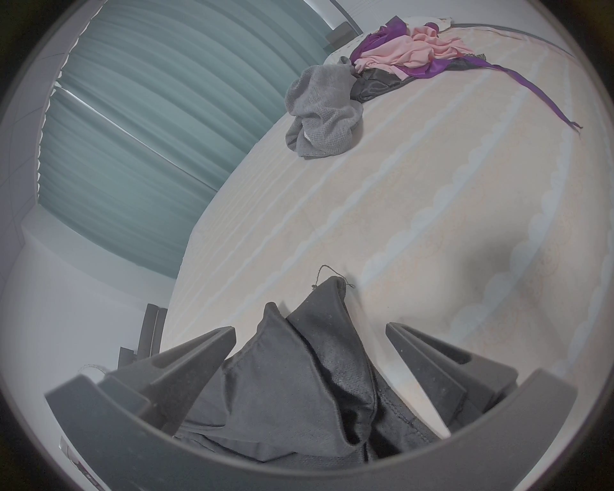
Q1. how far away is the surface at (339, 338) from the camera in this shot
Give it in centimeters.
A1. 11.3

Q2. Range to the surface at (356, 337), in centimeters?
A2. 10.8

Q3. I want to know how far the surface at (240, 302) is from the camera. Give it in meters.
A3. 0.243

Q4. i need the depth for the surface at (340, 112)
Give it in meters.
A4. 0.198

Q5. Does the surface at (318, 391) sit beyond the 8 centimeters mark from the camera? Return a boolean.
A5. True

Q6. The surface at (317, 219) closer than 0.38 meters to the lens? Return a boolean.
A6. True

